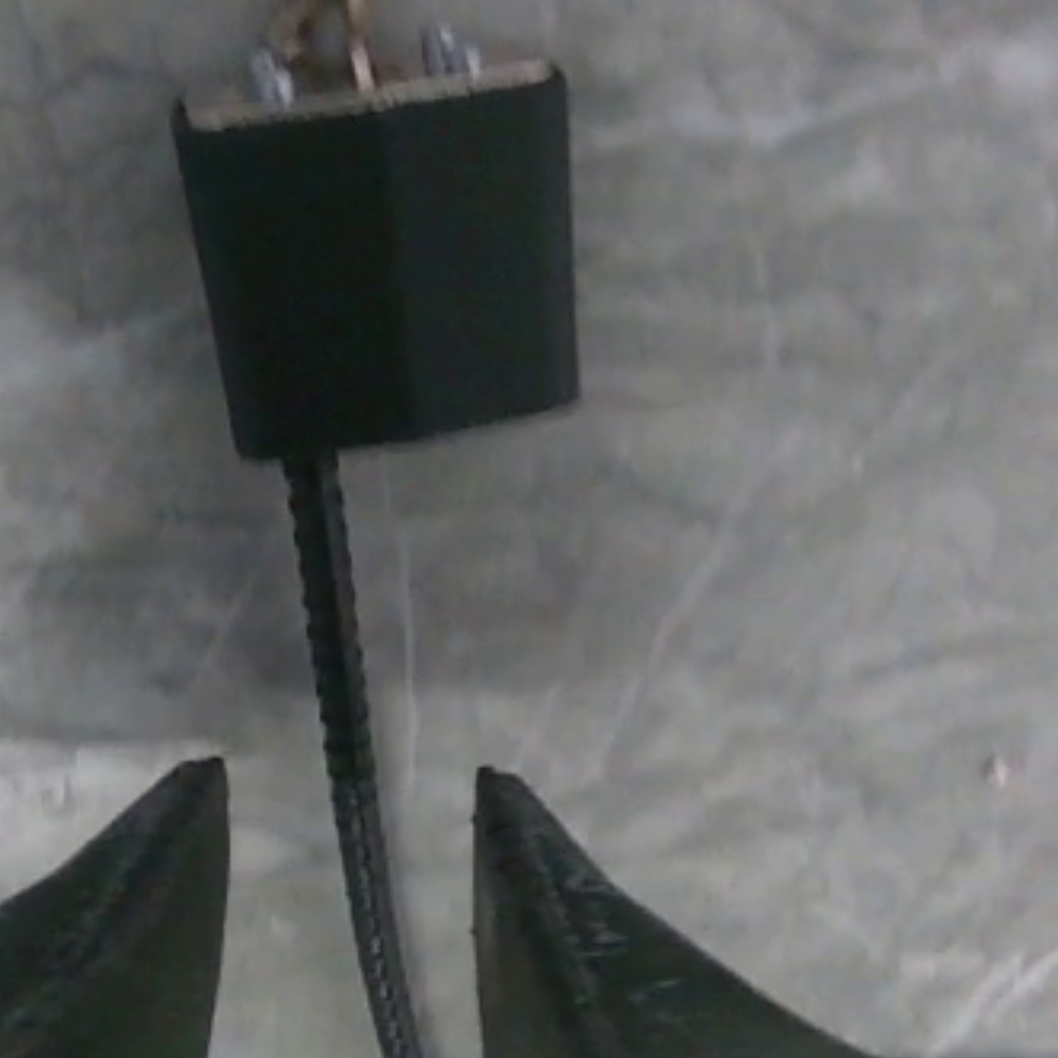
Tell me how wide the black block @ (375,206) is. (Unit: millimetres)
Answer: 33 mm, roughly.
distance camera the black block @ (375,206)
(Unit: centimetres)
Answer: Looks like 11.8 cm.
